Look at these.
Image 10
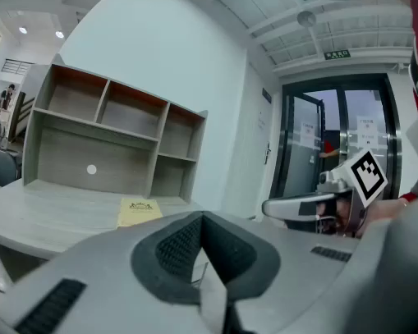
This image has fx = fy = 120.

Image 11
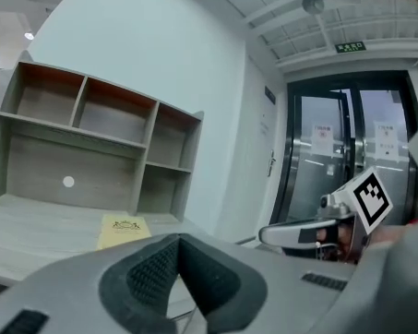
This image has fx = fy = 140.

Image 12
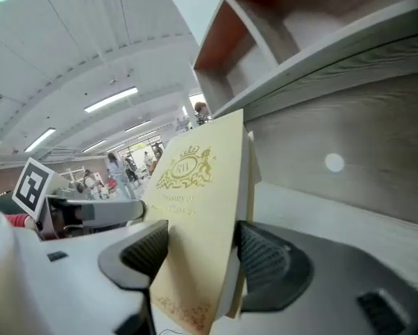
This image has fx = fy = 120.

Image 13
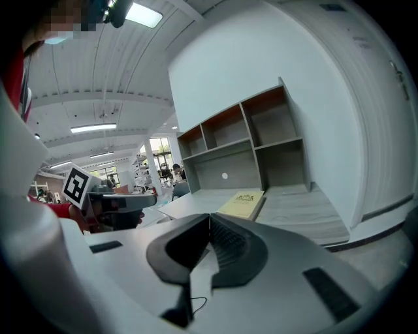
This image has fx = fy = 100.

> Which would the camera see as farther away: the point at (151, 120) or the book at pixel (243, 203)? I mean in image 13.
point at (151, 120)
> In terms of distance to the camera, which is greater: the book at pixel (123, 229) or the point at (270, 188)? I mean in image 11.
point at (270, 188)
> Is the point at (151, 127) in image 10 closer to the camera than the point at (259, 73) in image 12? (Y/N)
N
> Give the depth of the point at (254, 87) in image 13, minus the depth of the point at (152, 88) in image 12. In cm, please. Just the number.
-231.0
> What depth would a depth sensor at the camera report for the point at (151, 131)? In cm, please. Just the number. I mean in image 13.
323.0
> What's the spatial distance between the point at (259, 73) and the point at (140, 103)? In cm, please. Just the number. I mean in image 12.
379.8
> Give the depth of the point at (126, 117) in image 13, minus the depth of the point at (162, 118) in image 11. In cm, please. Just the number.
150.4
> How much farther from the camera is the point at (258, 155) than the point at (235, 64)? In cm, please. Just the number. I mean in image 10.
52.4
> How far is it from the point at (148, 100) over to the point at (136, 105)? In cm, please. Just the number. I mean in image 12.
37.3
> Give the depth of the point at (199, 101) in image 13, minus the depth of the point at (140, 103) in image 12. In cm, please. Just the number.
-226.9
